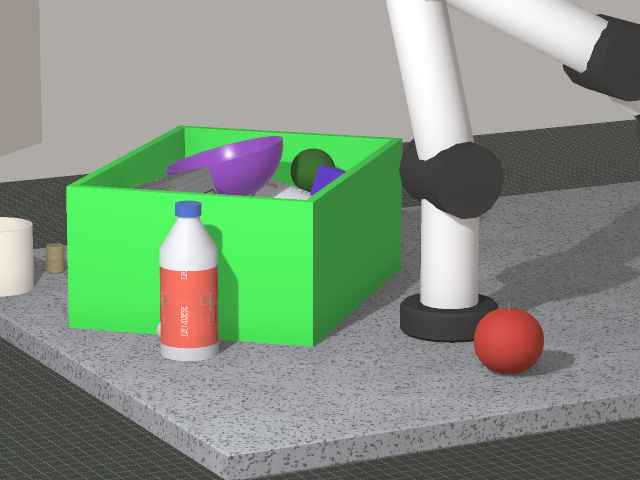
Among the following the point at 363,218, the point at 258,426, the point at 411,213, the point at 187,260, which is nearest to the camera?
the point at 258,426

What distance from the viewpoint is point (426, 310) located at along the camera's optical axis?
3.192m

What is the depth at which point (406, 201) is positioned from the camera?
7.709 meters

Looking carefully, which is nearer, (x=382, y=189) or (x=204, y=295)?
(x=204, y=295)

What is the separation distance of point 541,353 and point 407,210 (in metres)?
0.852

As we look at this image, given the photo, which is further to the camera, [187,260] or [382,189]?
[382,189]

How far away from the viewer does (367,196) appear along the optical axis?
3.357 meters

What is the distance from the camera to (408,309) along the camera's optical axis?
320.5 cm

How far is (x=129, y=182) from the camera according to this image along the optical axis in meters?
3.385

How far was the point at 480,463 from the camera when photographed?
5.371 m

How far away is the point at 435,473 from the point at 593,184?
108.57 inches

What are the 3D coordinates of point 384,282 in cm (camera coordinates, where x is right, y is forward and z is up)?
(8.1, 346.4, -5.3)

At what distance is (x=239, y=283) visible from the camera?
317.7 cm

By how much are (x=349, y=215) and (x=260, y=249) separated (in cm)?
16.6

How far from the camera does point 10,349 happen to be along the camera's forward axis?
6180 mm

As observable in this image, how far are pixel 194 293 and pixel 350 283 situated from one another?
0.920ft

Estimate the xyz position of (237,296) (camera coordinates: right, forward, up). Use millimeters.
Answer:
(-95, 3181, -65)
